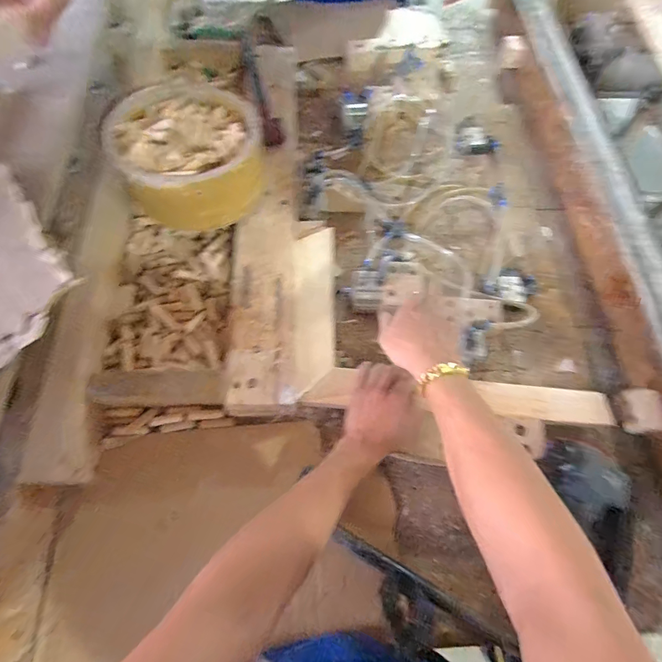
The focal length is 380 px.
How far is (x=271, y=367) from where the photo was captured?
1.760 feet

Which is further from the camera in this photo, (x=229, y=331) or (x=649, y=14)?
(x=649, y=14)

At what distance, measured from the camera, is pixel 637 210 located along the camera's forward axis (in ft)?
2.074

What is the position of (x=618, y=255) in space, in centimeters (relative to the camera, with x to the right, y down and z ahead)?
(48.5, -12.6, 63.3)

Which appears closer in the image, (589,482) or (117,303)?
(589,482)

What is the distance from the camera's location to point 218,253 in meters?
0.620

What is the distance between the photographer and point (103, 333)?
55.3 cm

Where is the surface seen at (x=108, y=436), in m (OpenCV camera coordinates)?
(-0.309, 0.146, 0.521)

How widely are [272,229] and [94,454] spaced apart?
419 millimetres

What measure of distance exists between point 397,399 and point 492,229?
1.276 feet

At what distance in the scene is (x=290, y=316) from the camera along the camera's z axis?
583 millimetres

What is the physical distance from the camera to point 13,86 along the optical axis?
0.565 meters

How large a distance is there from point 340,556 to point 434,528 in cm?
13.3

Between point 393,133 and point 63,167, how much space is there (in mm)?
602

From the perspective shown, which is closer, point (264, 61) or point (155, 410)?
point (155, 410)

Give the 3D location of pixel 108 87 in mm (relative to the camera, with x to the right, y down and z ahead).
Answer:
(-398, -436, 672)

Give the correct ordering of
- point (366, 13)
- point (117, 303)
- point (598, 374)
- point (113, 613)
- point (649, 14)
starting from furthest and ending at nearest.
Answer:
point (366, 13)
point (649, 14)
point (598, 374)
point (117, 303)
point (113, 613)

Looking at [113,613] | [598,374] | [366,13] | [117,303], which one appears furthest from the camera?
[366,13]

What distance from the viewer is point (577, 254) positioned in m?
0.712

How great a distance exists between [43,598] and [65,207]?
516 mm

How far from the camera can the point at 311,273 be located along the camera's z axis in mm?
608

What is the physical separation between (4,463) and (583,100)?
1097 mm

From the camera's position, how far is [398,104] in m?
0.765
